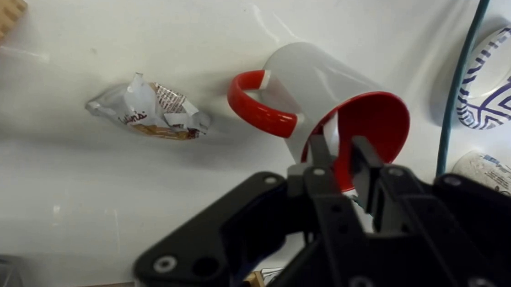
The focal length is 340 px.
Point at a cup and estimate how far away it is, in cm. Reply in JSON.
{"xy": [311, 88], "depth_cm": 23.9}
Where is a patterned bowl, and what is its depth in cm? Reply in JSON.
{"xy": [488, 107], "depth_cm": 44.0}
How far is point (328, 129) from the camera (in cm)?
21.3
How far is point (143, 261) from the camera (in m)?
0.084
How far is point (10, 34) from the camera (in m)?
0.223
